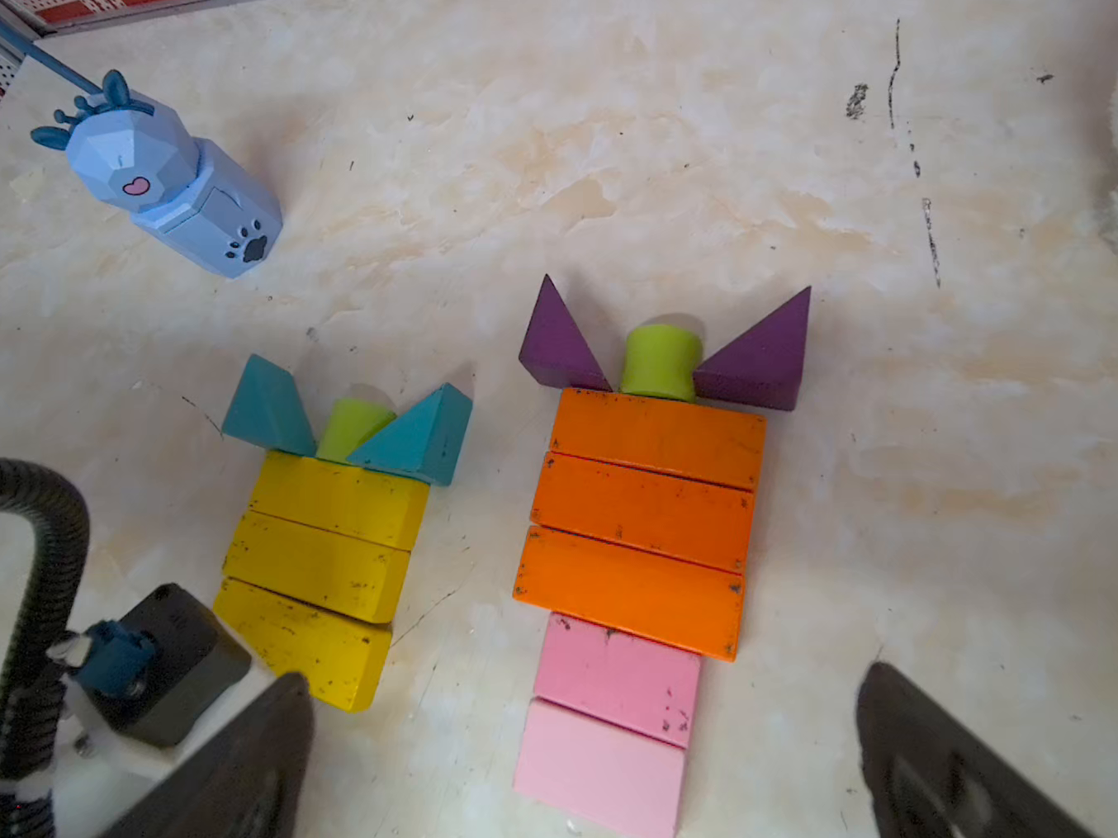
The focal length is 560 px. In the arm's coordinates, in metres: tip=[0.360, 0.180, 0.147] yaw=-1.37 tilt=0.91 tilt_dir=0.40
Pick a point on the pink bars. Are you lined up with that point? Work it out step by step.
Pink bars: pixel (612, 731)
Going straight down, the gripper lands at: (658, 688)
Gap right in the image ≈ -0.017 m
Gap up in the image ≈ -0.014 m
Image right, in the arm's axes = (cos(yaw), sin(yaw)) = (cos(-1.37), sin(-1.37)) = (0.199, -0.980)
Image up, in the arm's axes = (-sin(yaw), cos(yaw)) = (0.980, 0.199)
Move = gap right × image right + gap up × image up = -0.017 × (0.199, -0.980) + (-0.014) × (0.980, 0.199) = (-0.017, 0.014) m
New position = tip + move = (0.360, 0.180) + (-0.017, 0.014) = (0.343, 0.194) m
Length of the move = √((-0.017)² + 0.014²) = 0.022 m
Lined up (within 0.02 m)? 0.022 ≥ 0.02, so no
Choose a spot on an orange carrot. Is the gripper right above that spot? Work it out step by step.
Orange carrot: pixel (642, 518)
Going straight down, the gripper lands at: (658, 688)
Gap right in the image ≈ -0.003 m
Gap up in the image ≈ 0.058 m
Image right, in the arm's axes = (cos(yaw), sin(yaw)) = (cos(-1.37), sin(-1.37)) = (0.199, -0.980)
Image up, in the arm's axes = (-sin(yaw), cos(yaw)) = (0.980, 0.199)
Move = gap right × image right + gap up × image up = -0.003 × (0.199, -0.980) + 0.058 × (0.980, 0.199) = (0.056, 0.014) m
New position = tip + move = (0.360, 0.180) + (0.056, 0.014) = (0.416, 0.194) m
Length of the move = √(0.056² + 0.014²) = 0.058 m
Lined up (within 0.02 m)? 0.058 ≥ 0.02, so no
